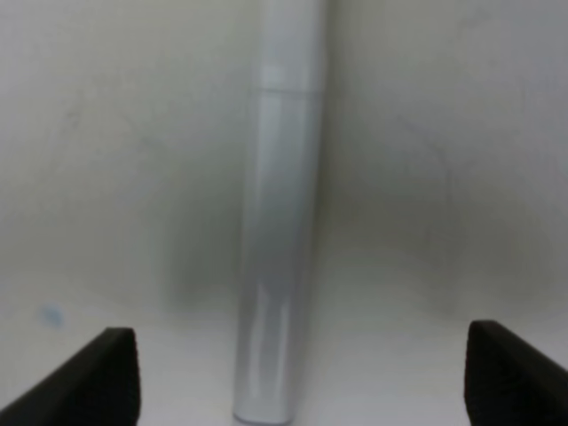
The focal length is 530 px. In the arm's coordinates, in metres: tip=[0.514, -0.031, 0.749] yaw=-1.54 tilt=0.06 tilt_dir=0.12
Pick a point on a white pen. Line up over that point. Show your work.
White pen: at (279, 222)
Spot straight below the gripper: (301, 306)
Offset right in the image ≈ -0.006 m
Offset up in the image ≈ 0.023 m
Image right, in the arm's axes = (cos(yaw), sin(yaw)) = (cos(-1.54), sin(-1.54)) = (0.031, -1.000)
Image up, in the arm's axes = (-sin(yaw), cos(yaw)) = (1.000, 0.031)
Move = offset right × image right + offset up × image up = -0.006 × (0.031, -1.000) + 0.023 × (1.000, 0.031) = (0.023, 0.007) m
New position = tip + move = (0.514, -0.031) + (0.023, 0.007) = (0.537, -0.024) m
Distance to move = √(0.023² + 0.007²) = 0.024 m
Lined up before moving (within 0.02 m)? 0.024 ≥ 0.02, so no
